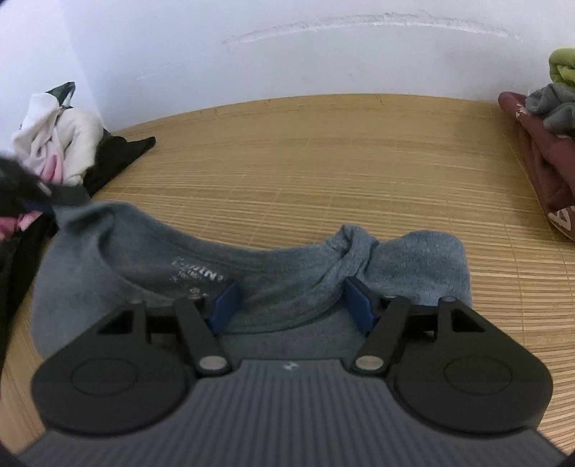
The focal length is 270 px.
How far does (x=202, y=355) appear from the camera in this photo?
0.208 ft

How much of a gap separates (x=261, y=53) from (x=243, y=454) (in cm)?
55.2

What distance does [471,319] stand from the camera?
0.249 ft

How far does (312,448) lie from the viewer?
0.121ft

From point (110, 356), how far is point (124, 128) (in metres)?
0.877

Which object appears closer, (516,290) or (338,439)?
(338,439)

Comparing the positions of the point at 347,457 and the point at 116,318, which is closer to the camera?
the point at 347,457

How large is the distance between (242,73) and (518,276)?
1.832 ft

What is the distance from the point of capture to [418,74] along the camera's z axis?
349 mm

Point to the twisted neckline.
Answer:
[348, 248]

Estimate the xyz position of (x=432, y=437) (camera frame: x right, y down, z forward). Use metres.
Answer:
(0.027, 0.037, 0.035)

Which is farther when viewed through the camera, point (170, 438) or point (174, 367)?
point (174, 367)

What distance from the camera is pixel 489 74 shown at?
0.287m

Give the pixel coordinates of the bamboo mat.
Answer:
[323,162]

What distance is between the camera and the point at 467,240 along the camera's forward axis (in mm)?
200

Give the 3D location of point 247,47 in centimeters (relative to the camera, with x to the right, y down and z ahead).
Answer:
(-8.8, -37.9, 41.0)

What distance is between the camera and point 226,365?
60 mm

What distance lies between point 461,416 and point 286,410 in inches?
1.46

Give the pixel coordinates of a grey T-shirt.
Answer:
[272, 258]

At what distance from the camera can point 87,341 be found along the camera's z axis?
5.8 centimetres
